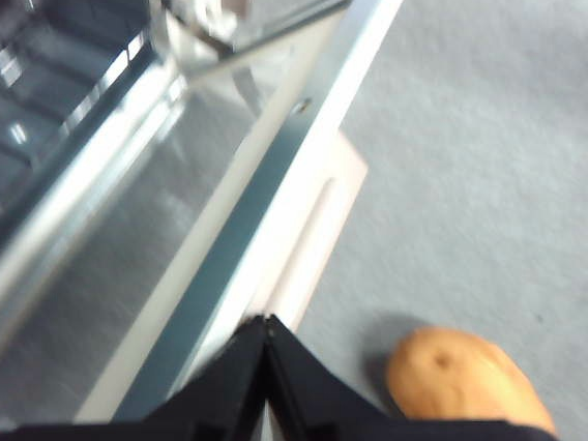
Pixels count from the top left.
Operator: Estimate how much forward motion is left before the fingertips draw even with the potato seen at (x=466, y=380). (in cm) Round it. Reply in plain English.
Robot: Measured along the approach axis, the fingertips are short of the potato seen at (x=466, y=380) by 9 cm.
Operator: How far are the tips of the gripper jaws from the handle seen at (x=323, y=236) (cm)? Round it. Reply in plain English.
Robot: From the fingertips, the distance to the handle seen at (x=323, y=236) comes to 5 cm.
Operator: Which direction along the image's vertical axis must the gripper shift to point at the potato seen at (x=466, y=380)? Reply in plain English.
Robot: Aiming the end effector at the potato seen at (x=466, y=380) requires, in the camera image, a move down.
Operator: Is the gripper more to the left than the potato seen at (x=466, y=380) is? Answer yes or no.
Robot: Yes.
